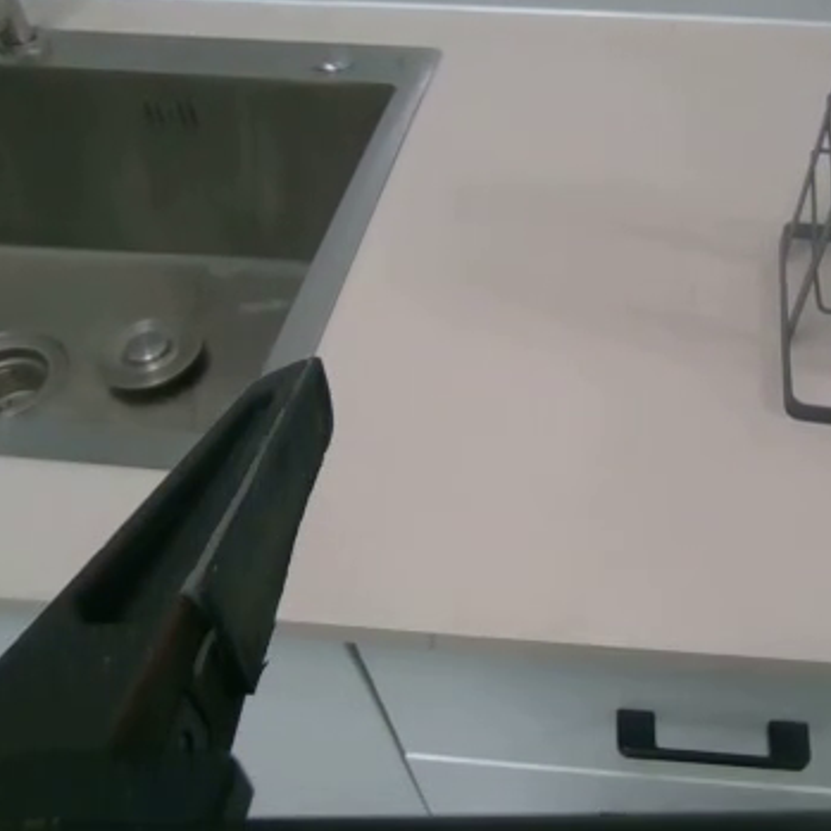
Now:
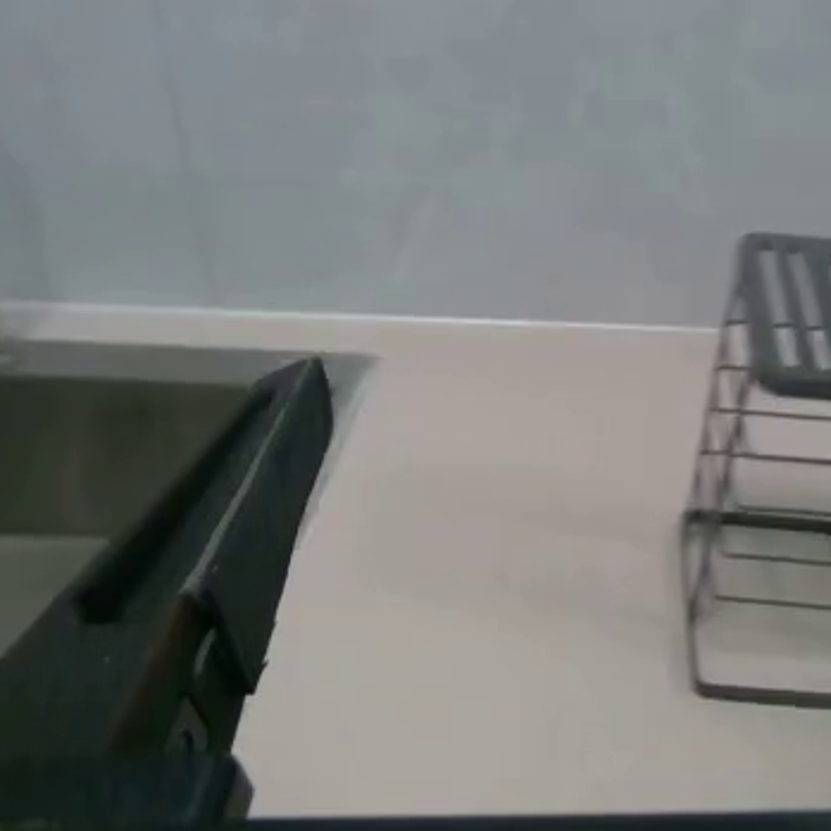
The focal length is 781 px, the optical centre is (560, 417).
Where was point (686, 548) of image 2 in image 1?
[788, 265]
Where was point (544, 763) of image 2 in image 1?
[622, 473]
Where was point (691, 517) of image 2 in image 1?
[796, 233]
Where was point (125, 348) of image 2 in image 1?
[164, 39]
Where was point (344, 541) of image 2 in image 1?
[409, 246]
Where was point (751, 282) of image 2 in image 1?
out of view
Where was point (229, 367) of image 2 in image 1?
[278, 60]
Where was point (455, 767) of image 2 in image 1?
[530, 474]
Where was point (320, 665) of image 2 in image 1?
[388, 370]
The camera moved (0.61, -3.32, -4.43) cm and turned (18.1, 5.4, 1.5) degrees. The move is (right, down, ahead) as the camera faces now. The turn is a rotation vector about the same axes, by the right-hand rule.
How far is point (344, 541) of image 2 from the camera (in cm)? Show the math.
Same point in image 1: (409, 246)
Lens distortion: small
Corrected for the turn = (409, 246) rotated by (-18.1, -5.4, -1.5) degrees = (333, 500)
Parallax in y = 500 - 541 = -41 px
Pixels from centre = 500 - 417 = 83 px
Depth = (focal length × move down - pixels from centre × move ahead) / parallax = (781 × (-3.32) - 83 × (-4.43)) / (-41) = (-2592.92 - (-367.69)) / (-41) = -2225.23 / (-41) = 54.3 cm
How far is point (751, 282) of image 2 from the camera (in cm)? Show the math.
Same point in image 1: out of view, so can't triangulate
Depth by eye ≈ 40.0 cm
